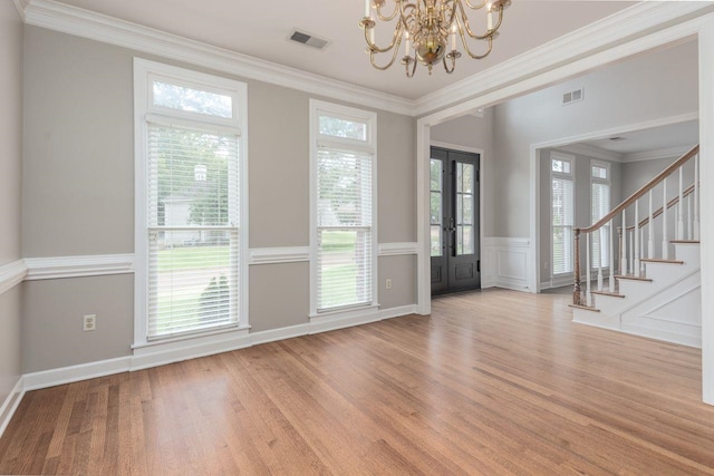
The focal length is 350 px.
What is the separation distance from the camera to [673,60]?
4.78 meters

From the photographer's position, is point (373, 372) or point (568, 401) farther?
point (373, 372)

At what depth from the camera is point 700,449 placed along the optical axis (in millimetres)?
1906

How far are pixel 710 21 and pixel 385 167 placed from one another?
3.05 metres

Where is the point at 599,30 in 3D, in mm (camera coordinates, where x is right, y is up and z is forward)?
(2002, 1712, 2928)

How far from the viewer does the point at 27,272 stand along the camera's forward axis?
2.61 m

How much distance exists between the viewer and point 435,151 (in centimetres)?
610

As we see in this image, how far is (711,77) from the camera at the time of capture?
2320 millimetres

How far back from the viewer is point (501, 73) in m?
3.68

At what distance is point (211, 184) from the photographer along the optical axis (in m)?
3.37

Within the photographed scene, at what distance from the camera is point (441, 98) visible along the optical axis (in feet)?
14.5

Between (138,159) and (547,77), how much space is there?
12.4 feet

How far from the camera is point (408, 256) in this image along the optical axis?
193 inches

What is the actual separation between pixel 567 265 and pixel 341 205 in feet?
17.3

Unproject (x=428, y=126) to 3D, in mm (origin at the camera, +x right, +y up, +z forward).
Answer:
(978, 1517, 4824)

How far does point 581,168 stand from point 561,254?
6.34 feet

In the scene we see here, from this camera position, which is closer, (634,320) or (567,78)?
(567,78)

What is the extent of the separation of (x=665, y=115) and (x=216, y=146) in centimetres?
574

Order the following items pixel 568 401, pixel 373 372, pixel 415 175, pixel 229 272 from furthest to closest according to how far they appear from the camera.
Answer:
pixel 415 175
pixel 229 272
pixel 373 372
pixel 568 401

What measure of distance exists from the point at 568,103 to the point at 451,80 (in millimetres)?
3033

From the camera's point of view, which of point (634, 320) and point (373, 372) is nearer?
point (373, 372)

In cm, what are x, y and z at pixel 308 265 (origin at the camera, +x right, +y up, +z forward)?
(-55, -31, 400)

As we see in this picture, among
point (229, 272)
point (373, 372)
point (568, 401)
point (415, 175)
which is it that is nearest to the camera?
point (568, 401)
